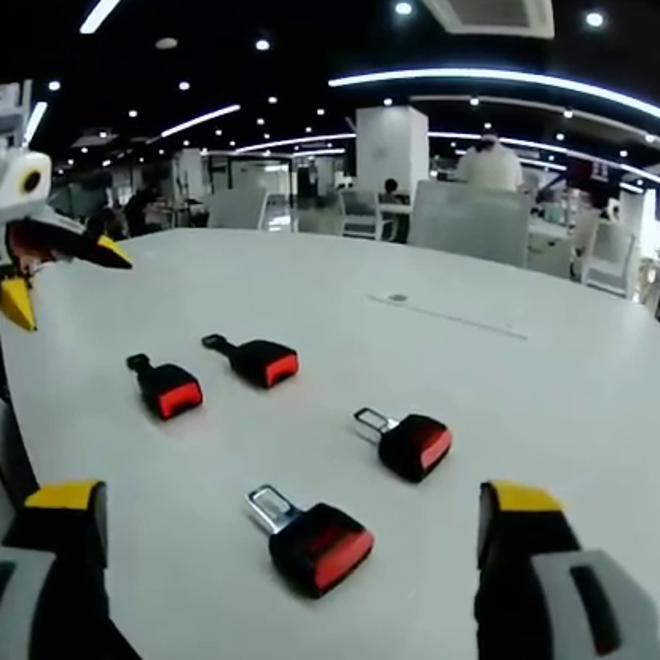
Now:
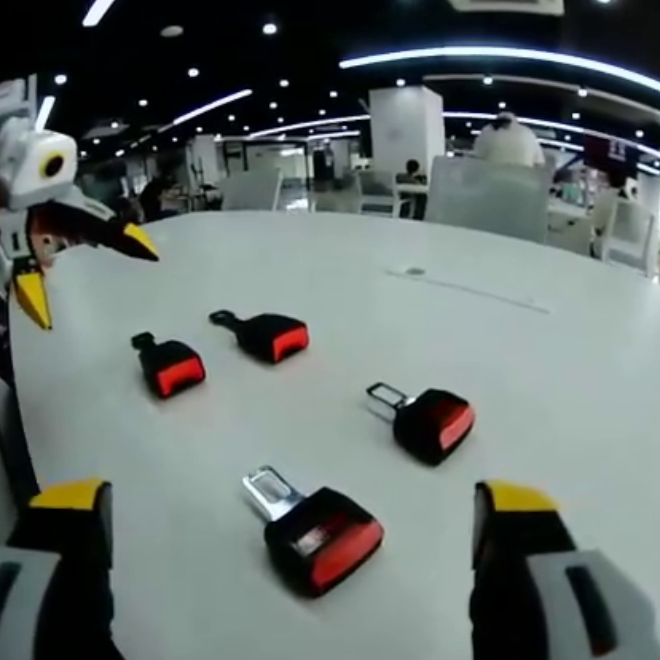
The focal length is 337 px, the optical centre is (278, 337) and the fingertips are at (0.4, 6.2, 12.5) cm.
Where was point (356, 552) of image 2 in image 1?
[350, 558]
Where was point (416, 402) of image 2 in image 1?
[399, 426]
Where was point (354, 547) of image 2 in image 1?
[349, 554]
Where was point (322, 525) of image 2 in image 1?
[320, 535]
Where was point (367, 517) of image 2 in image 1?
[359, 528]
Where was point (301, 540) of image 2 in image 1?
[302, 548]
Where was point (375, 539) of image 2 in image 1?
[366, 547]
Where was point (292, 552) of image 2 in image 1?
[294, 559]
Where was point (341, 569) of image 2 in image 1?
[339, 573]
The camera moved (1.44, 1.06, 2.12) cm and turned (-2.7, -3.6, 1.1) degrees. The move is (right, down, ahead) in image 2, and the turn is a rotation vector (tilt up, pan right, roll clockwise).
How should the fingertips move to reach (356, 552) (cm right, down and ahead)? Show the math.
Match in image 1: (350, 558)
Lens distortion: too large to triangulate
Depth by eye ~ 13.8 cm
Right of the camera ~ 3.8 cm
Down from the camera ~ 10.6 cm
Offset = (right, down, depth) - fingertips = (3.8, 10.6, 13.8) - (0.4, 6.2, 12.5) = (3.4, 4.4, 1.3) cm
If I closed now, would that point be between the fingertips? no
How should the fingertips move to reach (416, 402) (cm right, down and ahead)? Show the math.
Match in image 1: (399, 426)
Lens distortion: small
With the camera's turn undone = (399, 426) rotated by (2.7, 3.6, -1.1) degrees = (424, 409)
Parallax in x = 424 - 416 = 8 px, too small to triangulate
Depth by eye ~ 22.2 cm
Right of the camera ~ 9.8 cm
Down from the camera ~ 4.6 cm
Offset = (right, down, depth) - fingertips = (9.8, 4.6, 22.2) - (0.4, 6.2, 12.5) = (9.4, -1.6, 9.7) cm
If I closed now, would that point be between the fingertips? no
